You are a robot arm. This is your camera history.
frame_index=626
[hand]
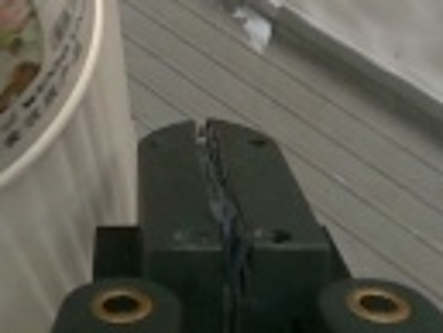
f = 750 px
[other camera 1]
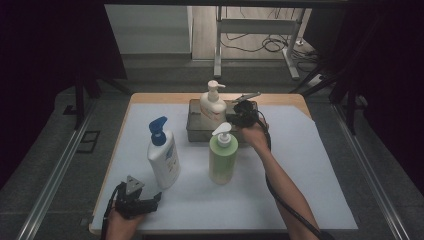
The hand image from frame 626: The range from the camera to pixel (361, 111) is 22 cm.
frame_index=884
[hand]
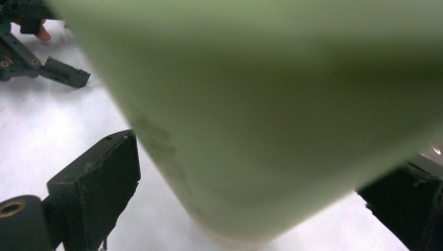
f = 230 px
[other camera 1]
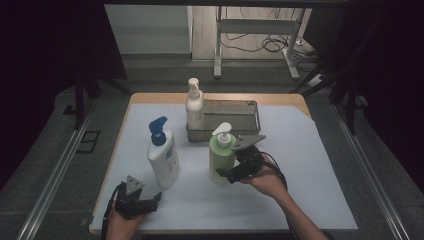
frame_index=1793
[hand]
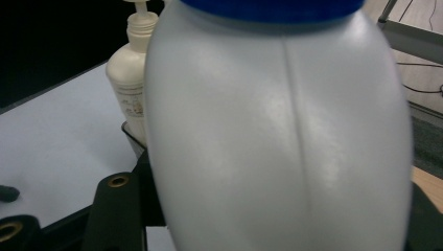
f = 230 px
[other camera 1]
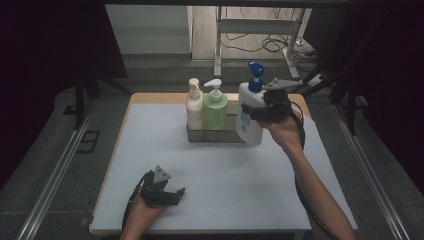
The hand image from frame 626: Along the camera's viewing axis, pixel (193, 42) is 23 cm out.
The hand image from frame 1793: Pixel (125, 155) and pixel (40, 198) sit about 12 cm from each other.
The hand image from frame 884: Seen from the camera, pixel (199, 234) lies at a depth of 17 cm.
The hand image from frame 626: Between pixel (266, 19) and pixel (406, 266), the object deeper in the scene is pixel (266, 19).
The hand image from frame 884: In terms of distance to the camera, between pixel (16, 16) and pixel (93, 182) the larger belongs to pixel (16, 16).
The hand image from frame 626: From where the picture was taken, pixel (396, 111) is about 22 cm away.
